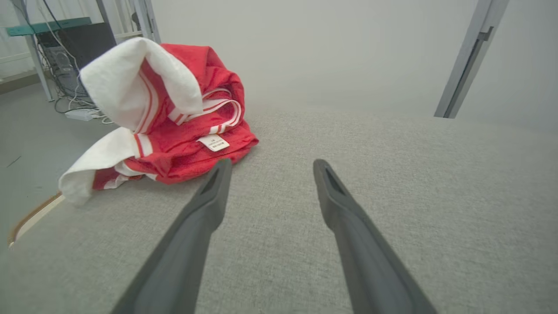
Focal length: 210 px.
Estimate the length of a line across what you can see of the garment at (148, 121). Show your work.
True span ≈ 13.5 cm
Endpoints: (131, 39), (162, 181)
Span in pixels = √((162 − 131)² + (181 − 39)²) = 145 px
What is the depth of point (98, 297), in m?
0.161
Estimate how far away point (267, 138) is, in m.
0.324
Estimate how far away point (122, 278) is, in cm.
17.1
